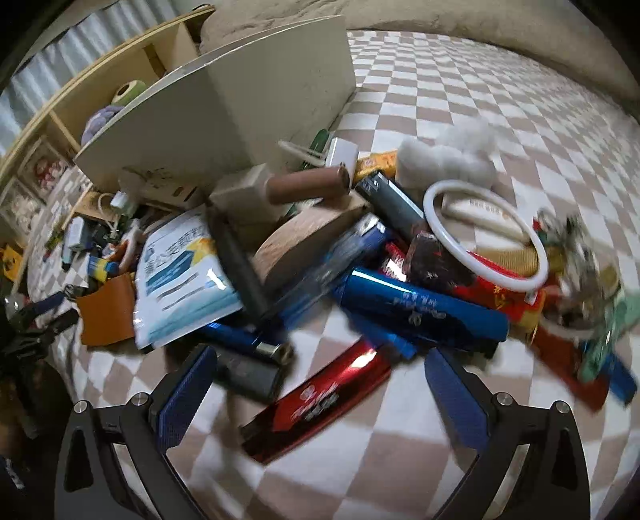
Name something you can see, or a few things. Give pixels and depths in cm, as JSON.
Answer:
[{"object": "red lighter", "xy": [320, 400], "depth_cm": 9.9}, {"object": "dark grey block", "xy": [248, 372], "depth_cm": 10.8}]

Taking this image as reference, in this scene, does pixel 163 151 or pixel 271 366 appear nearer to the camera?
pixel 271 366

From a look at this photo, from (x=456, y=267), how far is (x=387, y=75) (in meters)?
0.349

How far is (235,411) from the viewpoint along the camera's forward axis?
4.26 inches

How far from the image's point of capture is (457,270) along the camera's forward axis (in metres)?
0.101

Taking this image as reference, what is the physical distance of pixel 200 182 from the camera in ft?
0.495

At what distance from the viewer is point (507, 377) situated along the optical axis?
0.088 m

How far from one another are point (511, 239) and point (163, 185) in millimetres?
252

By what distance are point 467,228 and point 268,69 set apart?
0.495ft

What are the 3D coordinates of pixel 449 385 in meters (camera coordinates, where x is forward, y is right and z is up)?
(0.080, 0.049, -0.043)

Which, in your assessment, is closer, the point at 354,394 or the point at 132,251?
the point at 354,394

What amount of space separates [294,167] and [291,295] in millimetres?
91

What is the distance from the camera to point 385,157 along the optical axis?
6.10 inches

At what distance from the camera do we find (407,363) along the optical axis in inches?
4.15

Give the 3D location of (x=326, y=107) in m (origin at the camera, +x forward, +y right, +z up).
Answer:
(0.178, 0.003, 0.145)

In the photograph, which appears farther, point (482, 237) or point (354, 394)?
point (482, 237)

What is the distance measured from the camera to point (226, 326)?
117 mm

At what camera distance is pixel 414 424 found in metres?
0.090
